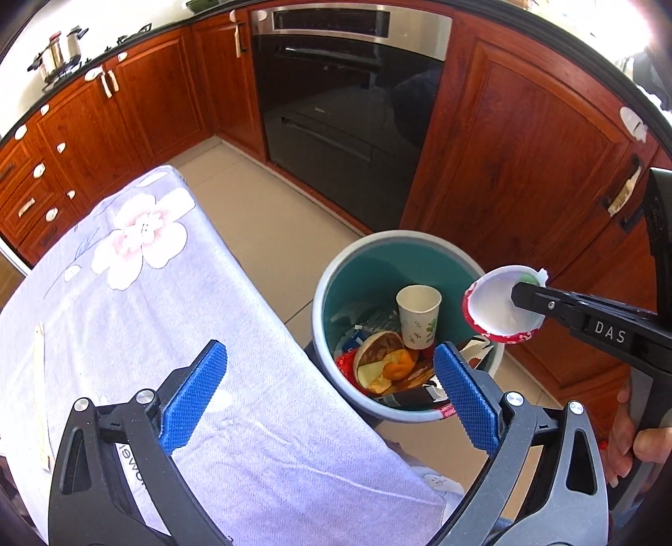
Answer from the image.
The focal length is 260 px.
what depth is the cloth-draped table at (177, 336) at
Give it in cm. Roughly is fine.
=> 20 cm
Next, the distance between the cloth-draped table and the oven at (349, 126). Give it in cm. Roughly is fine.
=> 57 cm
The upright paper cup: how long (cm)? Roughly is fine.
=> 10 cm
Find which of the oven and the upright paper cup lies farther from the camera.
=> the oven
